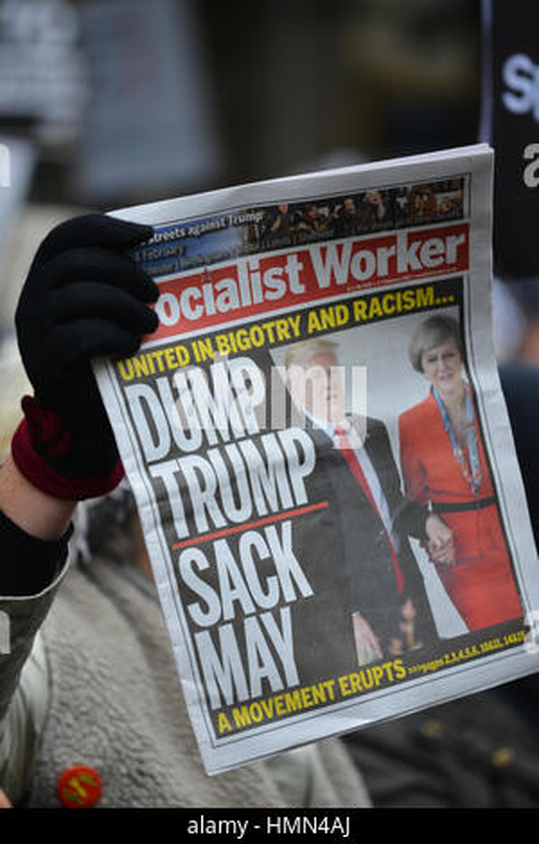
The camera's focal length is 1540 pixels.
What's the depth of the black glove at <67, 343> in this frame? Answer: ~42.4 inches.
